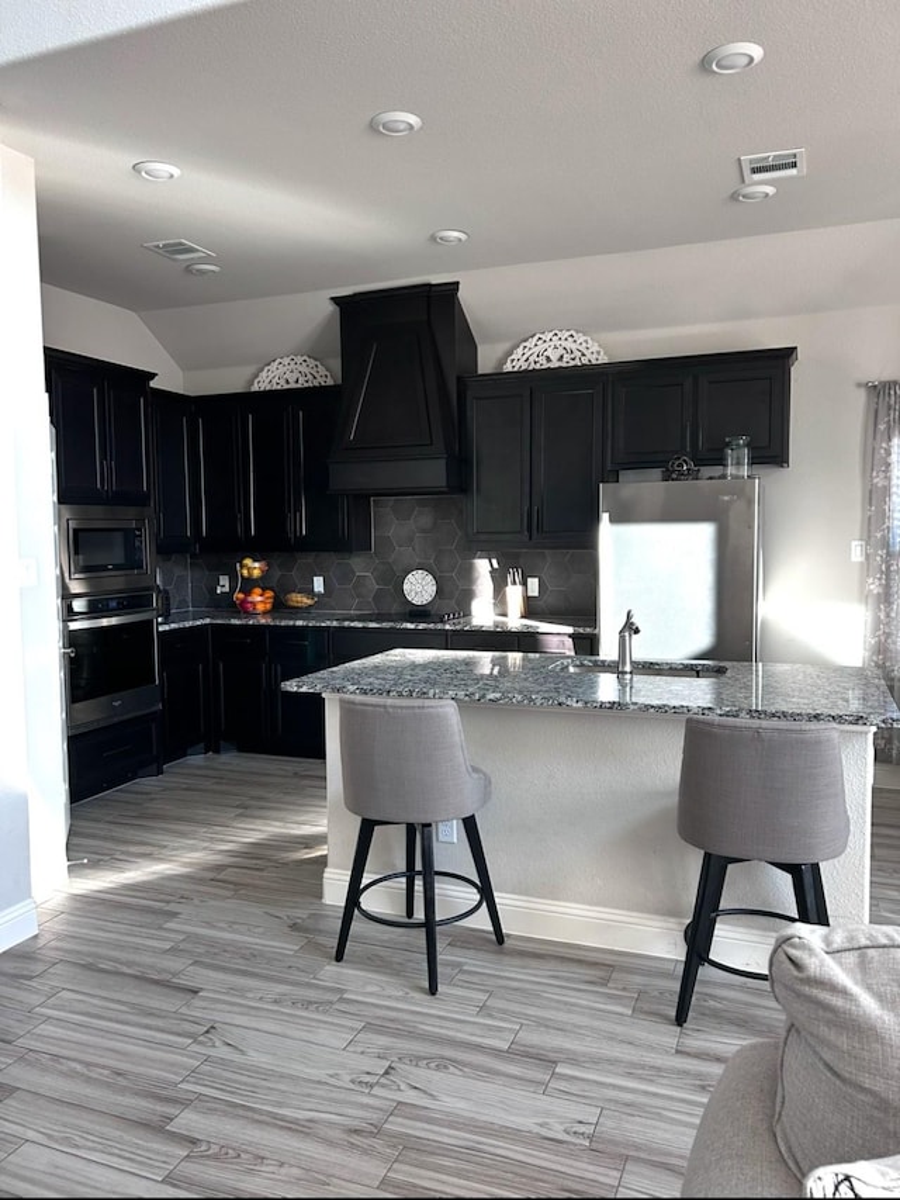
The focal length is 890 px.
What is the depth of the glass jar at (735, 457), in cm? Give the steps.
Edges: (737, 435), (737, 479)
Actual size ≈ 22.5 cm
Apparent size = 479 - 435 = 44 px
Depth = focal length · actual size / apparent size = 890 · 22.5 / 44 = 455.1 cm
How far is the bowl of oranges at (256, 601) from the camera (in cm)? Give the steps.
Edges: (234, 600), (274, 600)
Actual size ≈ 27.7 cm
Apparent size = 274 - 234 = 40 px
Depth = focal length · actual size / apparent size = 890 · 27.7 / 40 = 616.3 cm
